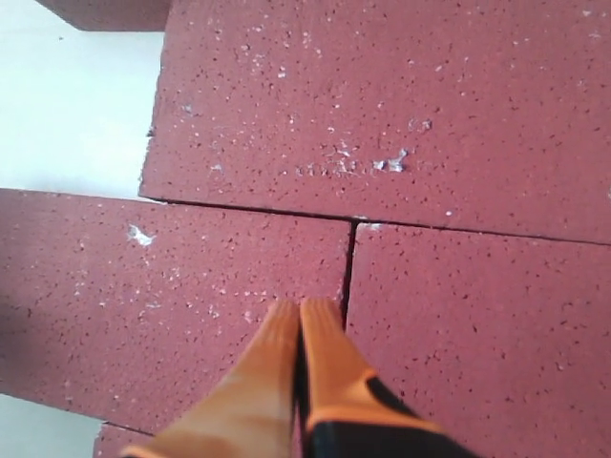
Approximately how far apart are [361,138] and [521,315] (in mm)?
107

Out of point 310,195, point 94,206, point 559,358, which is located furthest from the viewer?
point 94,206

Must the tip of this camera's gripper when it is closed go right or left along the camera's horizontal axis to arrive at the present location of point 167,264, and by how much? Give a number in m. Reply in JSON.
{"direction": "left", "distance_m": 0.073}

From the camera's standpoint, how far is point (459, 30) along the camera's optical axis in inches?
8.87

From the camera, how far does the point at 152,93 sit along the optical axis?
0.321m

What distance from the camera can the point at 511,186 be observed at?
8.27 inches

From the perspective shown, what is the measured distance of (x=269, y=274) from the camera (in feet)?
0.776

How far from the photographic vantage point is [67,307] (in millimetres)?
266

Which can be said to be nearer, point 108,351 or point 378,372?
point 378,372

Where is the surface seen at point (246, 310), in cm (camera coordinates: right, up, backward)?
(-2.9, -5.1, -23.7)

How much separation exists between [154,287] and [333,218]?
10.5 centimetres

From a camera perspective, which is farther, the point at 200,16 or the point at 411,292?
the point at 200,16

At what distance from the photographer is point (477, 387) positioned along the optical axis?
20.3 cm

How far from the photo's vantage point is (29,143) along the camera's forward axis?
1.131ft

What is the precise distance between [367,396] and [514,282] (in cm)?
15.2

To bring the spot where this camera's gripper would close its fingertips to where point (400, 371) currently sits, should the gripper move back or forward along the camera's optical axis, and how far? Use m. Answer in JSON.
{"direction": "forward", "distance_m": 0.092}

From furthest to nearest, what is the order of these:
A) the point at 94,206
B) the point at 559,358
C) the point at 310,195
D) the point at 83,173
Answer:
the point at 83,173
the point at 94,206
the point at 310,195
the point at 559,358

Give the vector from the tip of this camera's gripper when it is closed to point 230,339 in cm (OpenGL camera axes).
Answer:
(-3.7, -3.4, -11.8)

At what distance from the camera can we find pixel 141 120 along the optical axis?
0.320 metres

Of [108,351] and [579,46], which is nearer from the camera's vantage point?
[579,46]

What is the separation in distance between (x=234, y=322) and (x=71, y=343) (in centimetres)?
9.8

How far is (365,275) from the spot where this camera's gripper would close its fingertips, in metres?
0.106

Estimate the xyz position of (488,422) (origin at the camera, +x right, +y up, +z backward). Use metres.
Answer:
(0.077, -0.090, -0.200)

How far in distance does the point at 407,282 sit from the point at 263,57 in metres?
0.140

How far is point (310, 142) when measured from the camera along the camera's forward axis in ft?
0.786

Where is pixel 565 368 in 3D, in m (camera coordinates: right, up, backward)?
(0.107, -0.066, -0.195)

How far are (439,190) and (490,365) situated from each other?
0.079m
